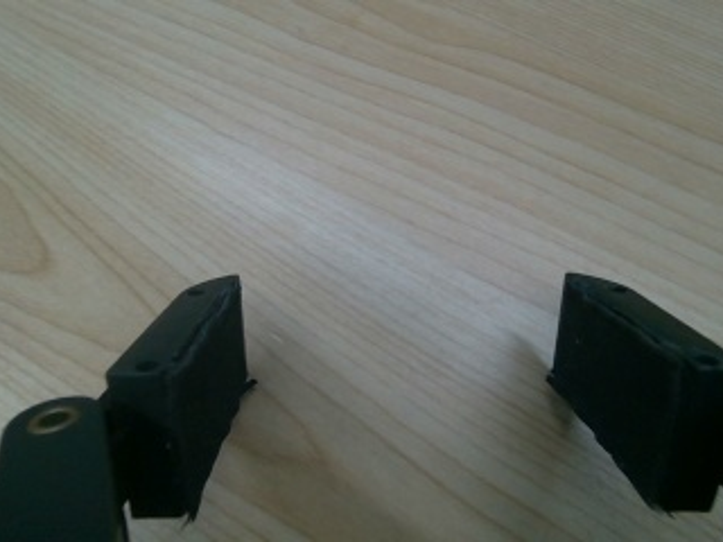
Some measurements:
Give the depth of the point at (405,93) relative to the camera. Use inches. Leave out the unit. 5.7
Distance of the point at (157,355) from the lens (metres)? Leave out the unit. 0.063
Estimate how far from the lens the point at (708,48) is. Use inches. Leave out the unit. 6.2
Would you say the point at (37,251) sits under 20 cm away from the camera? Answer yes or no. yes
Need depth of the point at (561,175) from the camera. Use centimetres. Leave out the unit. 13.2
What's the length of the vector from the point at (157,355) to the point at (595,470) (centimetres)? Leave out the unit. 8.6
